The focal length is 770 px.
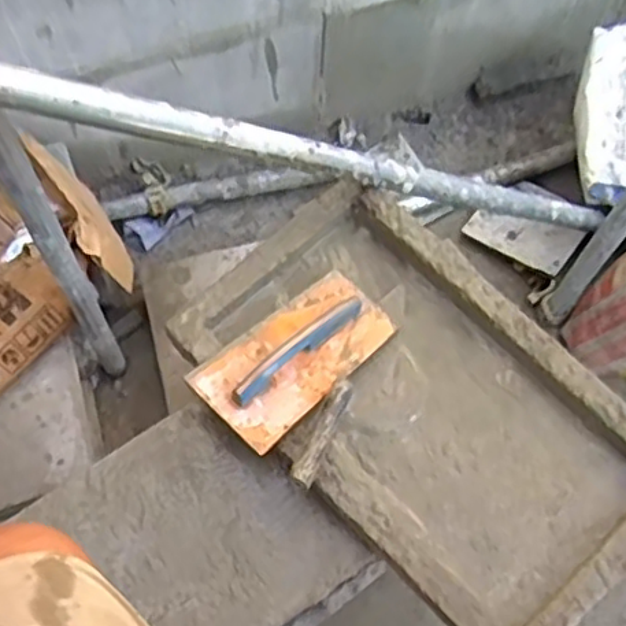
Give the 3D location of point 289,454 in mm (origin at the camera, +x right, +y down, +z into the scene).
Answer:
(-34, 203, 1064)

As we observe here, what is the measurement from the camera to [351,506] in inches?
40.48

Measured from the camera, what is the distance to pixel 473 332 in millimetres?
1198

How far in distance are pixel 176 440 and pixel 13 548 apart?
1.973 feet

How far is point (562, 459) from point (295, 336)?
0.42 meters

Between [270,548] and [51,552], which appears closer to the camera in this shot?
[51,552]

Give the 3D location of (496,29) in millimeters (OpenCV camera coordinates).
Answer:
(406, -617, 1860)

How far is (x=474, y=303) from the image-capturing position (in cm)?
118.7

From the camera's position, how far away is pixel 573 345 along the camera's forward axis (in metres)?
1.69

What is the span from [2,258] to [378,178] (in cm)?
71.9

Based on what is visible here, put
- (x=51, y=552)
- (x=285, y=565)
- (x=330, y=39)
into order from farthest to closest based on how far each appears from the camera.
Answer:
(x=330, y=39) → (x=285, y=565) → (x=51, y=552)

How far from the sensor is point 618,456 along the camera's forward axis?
110.4 centimetres

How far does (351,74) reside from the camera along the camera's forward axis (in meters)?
1.82

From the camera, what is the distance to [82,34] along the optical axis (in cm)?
147.1

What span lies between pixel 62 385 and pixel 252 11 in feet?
2.65

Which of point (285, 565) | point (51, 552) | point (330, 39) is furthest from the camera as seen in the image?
point (330, 39)

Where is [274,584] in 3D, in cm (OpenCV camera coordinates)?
(-5.5, 38.4, 103.6)

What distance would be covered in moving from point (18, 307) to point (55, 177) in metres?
0.27

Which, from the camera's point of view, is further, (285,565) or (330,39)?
(330,39)

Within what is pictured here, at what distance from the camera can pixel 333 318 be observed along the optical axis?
115.6 cm

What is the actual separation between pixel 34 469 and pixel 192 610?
1.517 feet

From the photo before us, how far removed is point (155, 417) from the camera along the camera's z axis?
5.359 ft
